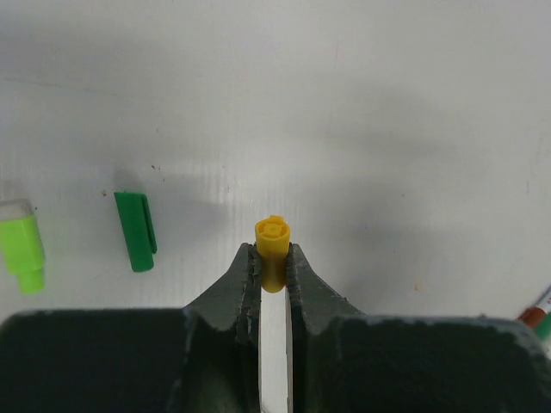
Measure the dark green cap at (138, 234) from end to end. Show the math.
Actual span ≈ 4.0 cm
Edges: (129, 193), (147, 269)
Apparent span = √((147 - 129)² + (269 - 193)²) = 78 px
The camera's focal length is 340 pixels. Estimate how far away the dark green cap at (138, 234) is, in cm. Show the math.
Distance = focal length × actual span / apparent span = 340 × 4.0 / 78 = 17.4 cm
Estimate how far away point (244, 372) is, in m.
0.072
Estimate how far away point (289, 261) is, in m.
0.122
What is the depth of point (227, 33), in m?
0.179
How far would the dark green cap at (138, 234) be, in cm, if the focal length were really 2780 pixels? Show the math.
Distance = focal length × actual span / apparent span = 2780 × 4.0 / 78 = 142.6 cm
